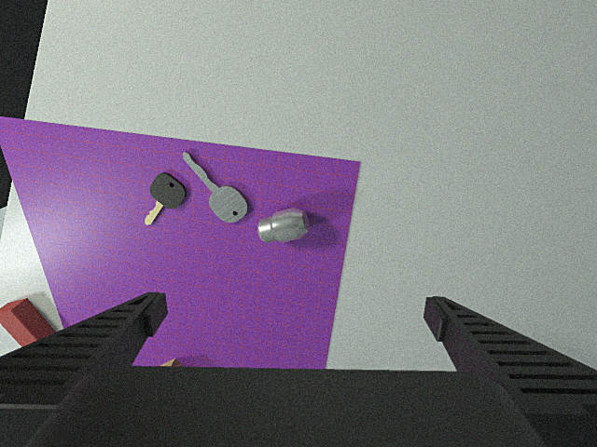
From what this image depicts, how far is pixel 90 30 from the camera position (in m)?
0.213

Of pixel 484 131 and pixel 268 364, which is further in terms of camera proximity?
pixel 268 364

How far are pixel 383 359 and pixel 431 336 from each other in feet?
0.159

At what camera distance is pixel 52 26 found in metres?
0.216

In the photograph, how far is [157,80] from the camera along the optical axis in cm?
22.1

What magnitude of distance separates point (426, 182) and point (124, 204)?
0.228 metres

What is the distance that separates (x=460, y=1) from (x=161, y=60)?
17.5 cm

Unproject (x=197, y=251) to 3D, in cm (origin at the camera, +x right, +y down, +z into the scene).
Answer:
(-8.3, 2.3, 27.9)

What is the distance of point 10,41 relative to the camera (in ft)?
1.838

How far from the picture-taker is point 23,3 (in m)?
0.541

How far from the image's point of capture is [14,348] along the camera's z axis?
39.0 cm

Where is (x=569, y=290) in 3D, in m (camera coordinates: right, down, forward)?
(0.191, 0.047, 0.239)

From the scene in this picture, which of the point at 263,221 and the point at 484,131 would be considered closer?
the point at 484,131

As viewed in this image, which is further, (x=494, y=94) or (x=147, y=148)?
(x=147, y=148)

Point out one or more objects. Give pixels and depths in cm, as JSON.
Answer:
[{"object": "plug", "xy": [284, 225], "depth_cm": 22.9}, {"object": "key", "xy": [221, 196], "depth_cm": 24.7}, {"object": "block", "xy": [24, 321], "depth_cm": 33.6}]

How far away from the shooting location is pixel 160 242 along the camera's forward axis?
0.281 m

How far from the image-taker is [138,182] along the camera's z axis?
0.846 feet

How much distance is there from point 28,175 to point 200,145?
0.154 meters
